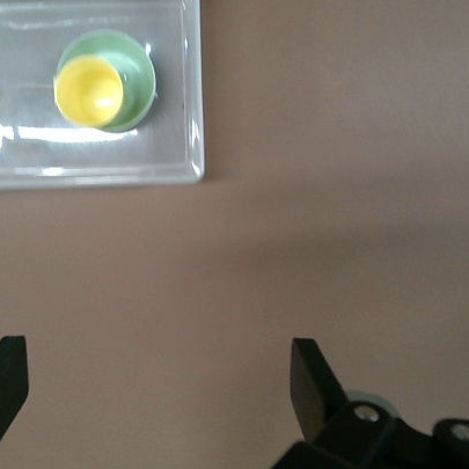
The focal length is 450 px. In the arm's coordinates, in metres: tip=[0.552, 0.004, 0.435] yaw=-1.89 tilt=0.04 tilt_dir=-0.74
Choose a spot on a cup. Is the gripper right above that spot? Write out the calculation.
Cup: pixel (90, 92)
Spot straight below the gripper: (175, 227)
Offset right in the picture ≈ -0.090 m
Offset up in the picture ≈ 0.164 m
Picture right, in the arm's axes = (cos(yaw), sin(yaw)) = (cos(-1.89), sin(-1.89)) = (-0.314, -0.949)
Picture up, in the arm's axes = (-sin(yaw), cos(yaw)) = (0.949, -0.314)
Move = offset right · picture right + offset up · picture up = -0.090 · (-0.314, -0.949) + 0.164 · (0.949, -0.314) = (0.184, 0.034) m
Target = tip + move = (0.552, 0.004) + (0.184, 0.034) = (0.736, 0.038) m
Distance to move = √(0.184² + 0.034²) = 0.187 m
Lined up (within 0.02 m)? 0.187 ≥ 0.02, so no
